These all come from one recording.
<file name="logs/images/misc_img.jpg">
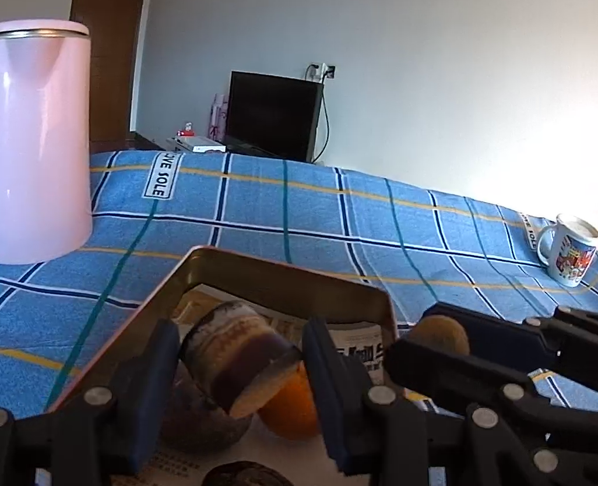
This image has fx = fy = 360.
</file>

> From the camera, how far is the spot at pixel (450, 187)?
Roughly 137.8 cm from the viewpoint.
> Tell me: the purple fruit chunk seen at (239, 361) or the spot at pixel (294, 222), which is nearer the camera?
The purple fruit chunk seen at (239, 361) is in front.
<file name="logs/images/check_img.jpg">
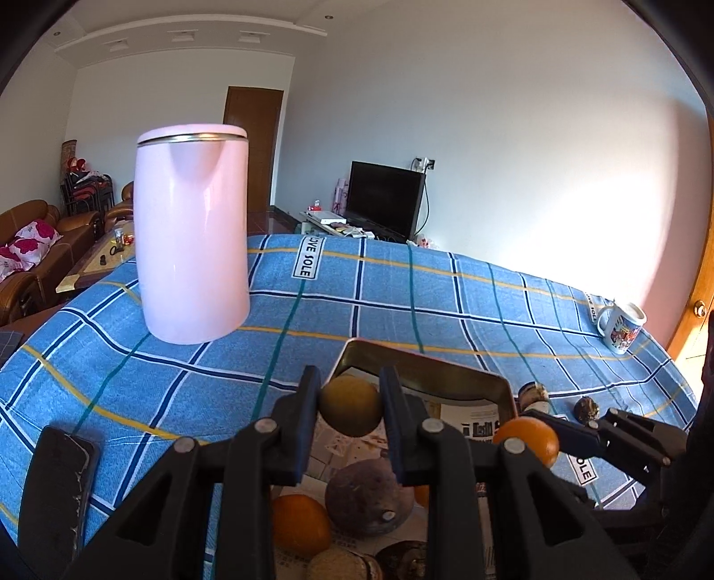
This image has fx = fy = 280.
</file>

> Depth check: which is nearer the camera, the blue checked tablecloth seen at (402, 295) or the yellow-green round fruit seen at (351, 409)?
The yellow-green round fruit sits closer.
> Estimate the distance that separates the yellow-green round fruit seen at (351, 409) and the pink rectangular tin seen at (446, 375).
I'd say 15.1 cm.
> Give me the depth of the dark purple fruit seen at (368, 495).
That's 11.3 cm.
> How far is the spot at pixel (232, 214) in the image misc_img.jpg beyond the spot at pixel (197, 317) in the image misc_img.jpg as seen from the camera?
Something like 16.2 cm.
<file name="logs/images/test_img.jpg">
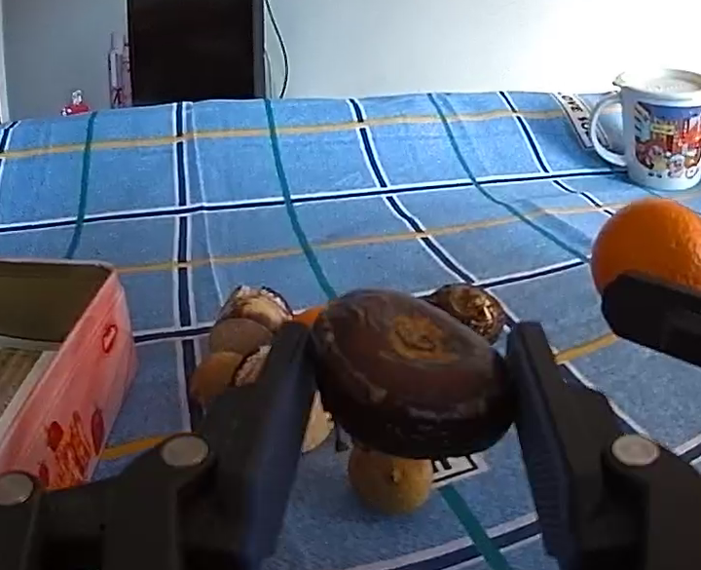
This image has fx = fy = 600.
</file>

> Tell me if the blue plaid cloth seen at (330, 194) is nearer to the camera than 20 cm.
no
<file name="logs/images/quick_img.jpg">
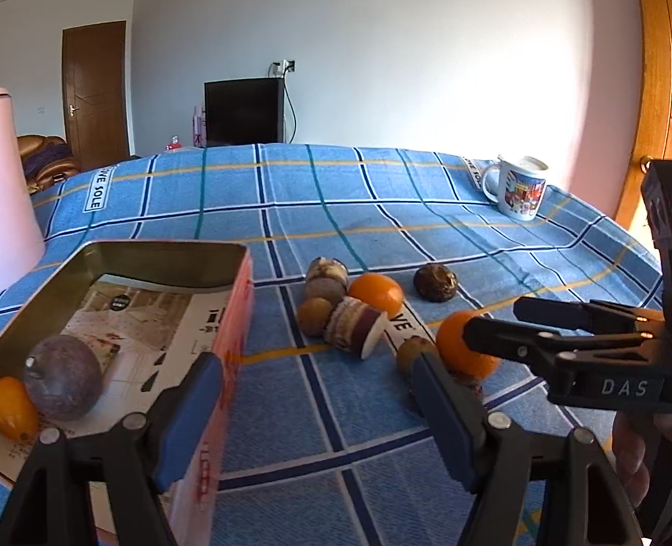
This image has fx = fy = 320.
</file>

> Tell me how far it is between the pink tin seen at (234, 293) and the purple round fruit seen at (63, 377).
10.7 cm or so.
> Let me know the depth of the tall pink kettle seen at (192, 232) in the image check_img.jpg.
21.0 cm.
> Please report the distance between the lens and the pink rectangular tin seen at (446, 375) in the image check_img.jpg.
It's 22.3 cm away.
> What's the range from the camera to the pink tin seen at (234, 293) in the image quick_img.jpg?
Roughly 17.1 cm.
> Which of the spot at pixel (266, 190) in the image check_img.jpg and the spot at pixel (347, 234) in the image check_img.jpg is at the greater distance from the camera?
Farther: the spot at pixel (266, 190) in the image check_img.jpg
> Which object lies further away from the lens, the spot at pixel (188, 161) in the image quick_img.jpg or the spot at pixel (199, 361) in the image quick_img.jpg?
It would be the spot at pixel (188, 161) in the image quick_img.jpg.
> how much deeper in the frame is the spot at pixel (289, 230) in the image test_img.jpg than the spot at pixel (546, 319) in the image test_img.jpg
By about 10.7 cm.
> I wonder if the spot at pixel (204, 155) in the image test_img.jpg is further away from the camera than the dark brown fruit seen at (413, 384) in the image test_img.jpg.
yes
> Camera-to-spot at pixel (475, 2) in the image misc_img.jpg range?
The spot at pixel (475, 2) in the image misc_img.jpg sits about 107.6 cm away.
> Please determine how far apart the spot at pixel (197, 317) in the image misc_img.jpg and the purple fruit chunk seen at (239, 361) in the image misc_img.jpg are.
It's about 15.4 cm.
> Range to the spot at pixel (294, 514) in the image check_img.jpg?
10.6 cm, roughly.
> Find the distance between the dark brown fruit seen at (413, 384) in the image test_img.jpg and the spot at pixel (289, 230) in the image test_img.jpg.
Close to 30.4 cm.
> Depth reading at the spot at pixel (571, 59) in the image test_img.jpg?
Somewhere near 120.0 cm.
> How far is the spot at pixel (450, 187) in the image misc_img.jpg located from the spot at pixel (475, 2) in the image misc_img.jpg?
Approximately 80.1 cm.
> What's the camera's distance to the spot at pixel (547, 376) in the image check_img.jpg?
About 28.4 cm from the camera.
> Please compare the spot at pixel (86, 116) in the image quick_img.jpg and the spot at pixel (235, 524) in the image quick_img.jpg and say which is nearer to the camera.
The spot at pixel (235, 524) in the image quick_img.jpg sits closer.
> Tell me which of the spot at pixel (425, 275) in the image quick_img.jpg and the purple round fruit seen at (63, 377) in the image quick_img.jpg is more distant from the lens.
The spot at pixel (425, 275) in the image quick_img.jpg.
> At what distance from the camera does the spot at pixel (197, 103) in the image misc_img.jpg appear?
It's 277.8 cm away.
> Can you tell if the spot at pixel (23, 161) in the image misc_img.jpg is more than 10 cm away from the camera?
yes
